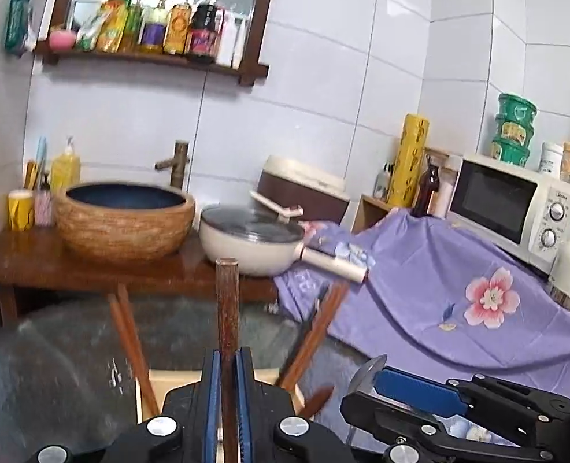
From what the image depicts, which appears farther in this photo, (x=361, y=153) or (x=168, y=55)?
(x=361, y=153)

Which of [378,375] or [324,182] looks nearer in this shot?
[378,375]

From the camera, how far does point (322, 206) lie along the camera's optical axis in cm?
112.0

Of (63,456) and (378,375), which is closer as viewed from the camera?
(63,456)

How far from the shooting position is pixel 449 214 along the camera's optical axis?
1130 mm

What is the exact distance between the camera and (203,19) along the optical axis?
937mm

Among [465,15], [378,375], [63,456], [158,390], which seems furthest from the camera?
[465,15]

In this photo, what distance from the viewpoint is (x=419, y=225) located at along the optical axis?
3.687 ft

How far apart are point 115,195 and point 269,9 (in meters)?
0.84

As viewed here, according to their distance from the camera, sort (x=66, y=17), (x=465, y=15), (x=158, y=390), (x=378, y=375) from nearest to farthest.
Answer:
1. (x=378, y=375)
2. (x=158, y=390)
3. (x=66, y=17)
4. (x=465, y=15)

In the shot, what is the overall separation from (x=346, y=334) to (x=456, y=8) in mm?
1378

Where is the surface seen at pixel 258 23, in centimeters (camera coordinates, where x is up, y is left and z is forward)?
(71.9, 6.5, 107.0)

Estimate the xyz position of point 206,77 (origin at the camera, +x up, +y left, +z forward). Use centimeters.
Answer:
(52.6, 24.9, 110.2)

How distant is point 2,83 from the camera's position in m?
0.67

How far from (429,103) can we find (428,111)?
3.9cm

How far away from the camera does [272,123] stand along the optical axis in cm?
123.6

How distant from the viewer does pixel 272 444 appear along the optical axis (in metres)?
0.07

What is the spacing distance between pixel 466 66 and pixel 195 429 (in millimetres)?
1491

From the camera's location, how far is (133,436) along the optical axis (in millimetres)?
71

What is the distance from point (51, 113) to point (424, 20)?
154.4cm

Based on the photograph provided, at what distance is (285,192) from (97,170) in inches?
24.73

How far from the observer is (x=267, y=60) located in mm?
1156

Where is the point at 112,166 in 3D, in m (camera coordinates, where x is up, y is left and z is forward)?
(0.229, 0.568, 1.076)
